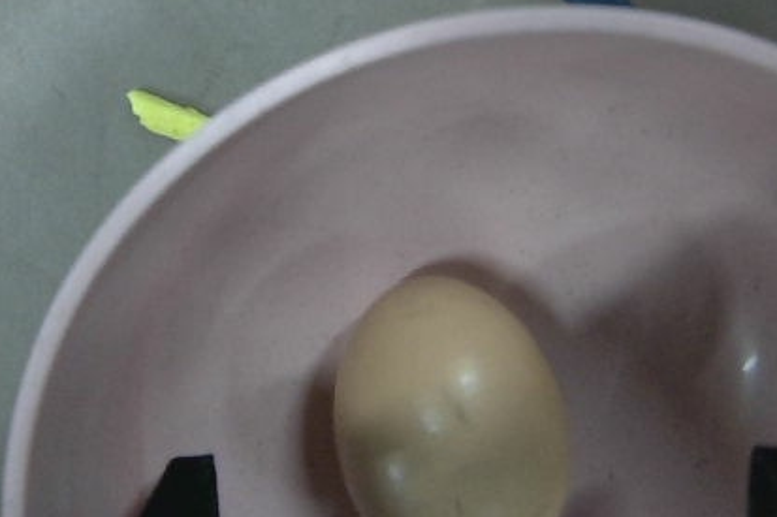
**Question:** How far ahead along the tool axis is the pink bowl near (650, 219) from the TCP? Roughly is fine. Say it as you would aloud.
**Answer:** fourteen millimetres

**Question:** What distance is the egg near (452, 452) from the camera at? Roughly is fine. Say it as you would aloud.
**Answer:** one hundred fifty-one millimetres

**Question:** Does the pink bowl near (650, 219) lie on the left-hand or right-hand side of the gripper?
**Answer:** right

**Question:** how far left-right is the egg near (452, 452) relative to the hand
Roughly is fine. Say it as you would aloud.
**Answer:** left five millimetres

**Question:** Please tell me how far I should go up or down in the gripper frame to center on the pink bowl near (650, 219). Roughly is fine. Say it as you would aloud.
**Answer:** up forty-five millimetres

